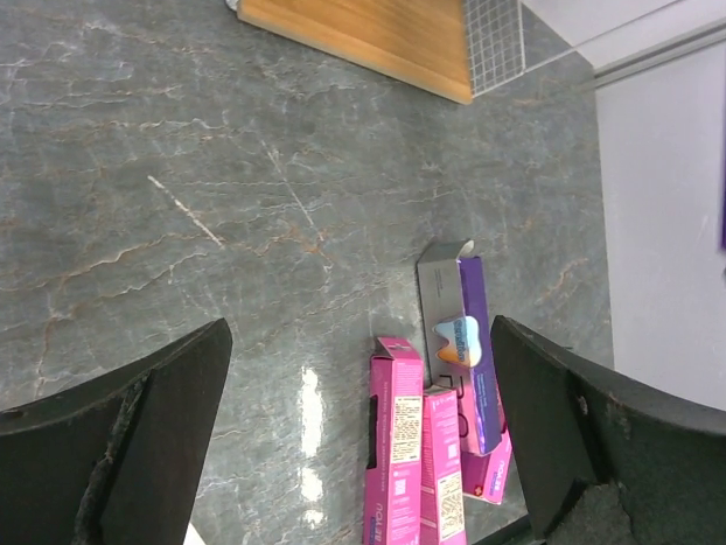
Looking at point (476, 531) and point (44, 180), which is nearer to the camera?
point (44, 180)

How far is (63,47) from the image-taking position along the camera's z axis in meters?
0.27

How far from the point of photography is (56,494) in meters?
0.07

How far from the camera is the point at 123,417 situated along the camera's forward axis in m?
0.09

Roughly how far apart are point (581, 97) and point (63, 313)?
823 millimetres

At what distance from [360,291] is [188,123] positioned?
0.630 feet

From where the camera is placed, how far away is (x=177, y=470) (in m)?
0.11

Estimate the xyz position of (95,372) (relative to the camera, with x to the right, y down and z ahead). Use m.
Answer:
(-0.158, 0.059, 0.267)

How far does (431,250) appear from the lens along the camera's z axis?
1.532 ft

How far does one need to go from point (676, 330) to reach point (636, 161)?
298 mm

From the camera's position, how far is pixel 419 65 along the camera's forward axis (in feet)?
1.53

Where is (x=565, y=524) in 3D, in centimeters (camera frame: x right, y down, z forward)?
(4.3, 5.3, 9.5)

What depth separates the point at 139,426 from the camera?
0.09 m

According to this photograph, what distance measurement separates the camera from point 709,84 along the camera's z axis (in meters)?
0.73

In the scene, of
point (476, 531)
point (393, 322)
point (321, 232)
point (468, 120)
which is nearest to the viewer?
point (321, 232)

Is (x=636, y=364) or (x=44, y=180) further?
(x=636, y=364)

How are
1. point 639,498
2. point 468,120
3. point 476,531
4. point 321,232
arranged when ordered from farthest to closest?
point 468,120, point 476,531, point 321,232, point 639,498

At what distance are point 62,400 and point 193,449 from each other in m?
0.04

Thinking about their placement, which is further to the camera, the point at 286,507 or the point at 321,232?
the point at 321,232

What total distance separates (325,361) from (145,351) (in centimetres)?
14.0

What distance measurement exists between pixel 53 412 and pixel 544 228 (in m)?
0.66

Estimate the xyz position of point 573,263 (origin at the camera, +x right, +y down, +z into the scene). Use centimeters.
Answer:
(32.4, -1.4, 69.9)

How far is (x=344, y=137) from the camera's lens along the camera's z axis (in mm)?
412
